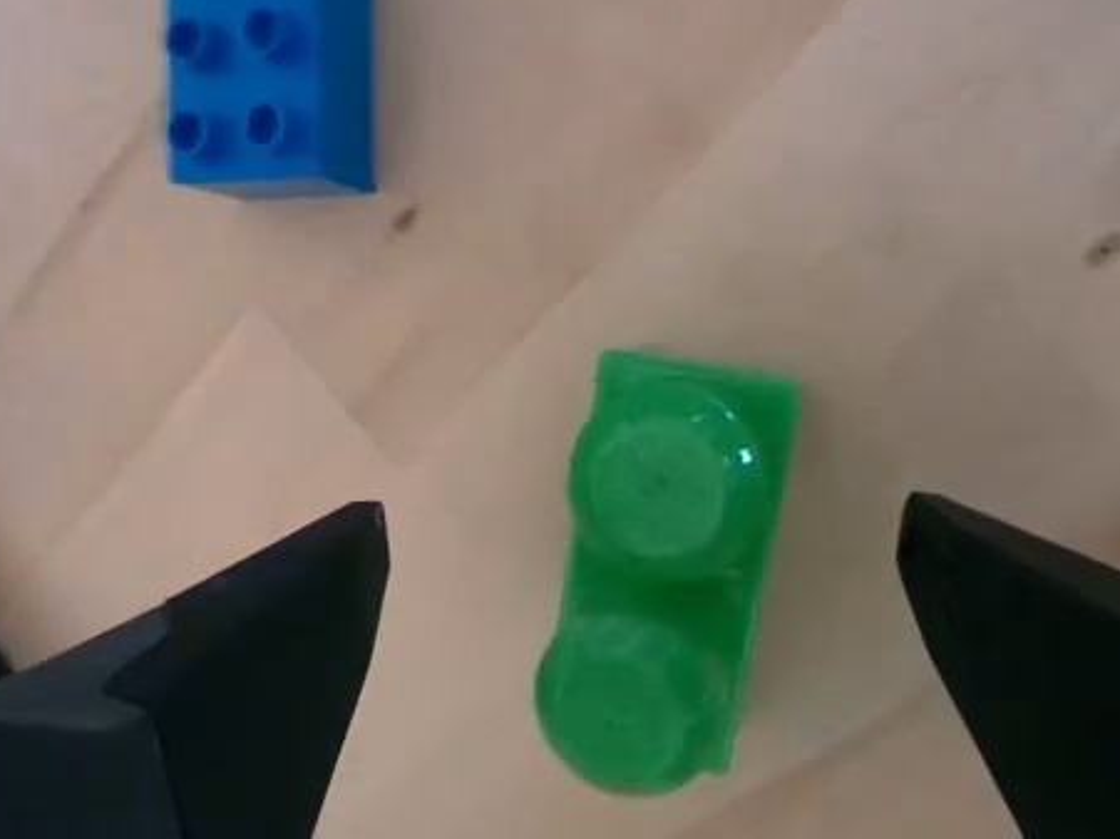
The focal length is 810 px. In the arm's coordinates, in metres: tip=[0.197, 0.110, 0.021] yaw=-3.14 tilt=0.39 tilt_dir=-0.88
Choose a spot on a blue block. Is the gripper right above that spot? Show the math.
Blue block: at (269, 3)
Where the gripper would land: (647, 536)
Gap right in the image ≈ -0.066 m
Gap up in the image ≈ 0.085 m
Image right, in the arm's axes = (cos(yaw), sin(yaw)) = (cos(-3.14), sin(-3.14)) = (-1.000, -0.002)
Image up, in the arm's axes = (-sin(yaw), cos(yaw)) = (0.002, -1.000)
Move = gap right * image right + gap up * image up = -0.066 * (-1.000, -0.002) + 0.085 * (0.002, -1.000) = (0.066, -0.085) m
Target = tip + move = (0.197, 0.110) + (0.066, -0.085) = (0.263, 0.025) m
Length of the move = sqrt(0.066^2 + (-0.085)^2) = 0.108 m
Lined up (within 0.02 m)? 0.108 >= 0.02, so no
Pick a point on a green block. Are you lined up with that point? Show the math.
Green block: at (689, 438)
Where the gripper would land: (647, 536)
Gap right in the image ≈ 0.006 m
Gap up in the image ≈ 0.014 m
Image right, in the arm's axes = (cos(yaw), sin(yaw)) = (cos(-3.14), sin(-3.14)) = (-1.000, -0.002)
Image up, in the arm's axes = (-sin(yaw), cos(yaw)) = (0.002, -1.000)
Move = gap right * image right + gap up * image up = 0.006 * (-1.000, -0.002) + 0.014 * (0.002, -1.000) = (-0.006, -0.014) m
Target = tip + move = (0.197, 0.110) + (-0.006, -0.014) = (0.191, 0.096) m
Length of the move = sqrt((-0.006)^2 + (-0.014)^2) = 0.015 m
Lined up (within 0.02 m)? 0.015 < 0.02, so yes
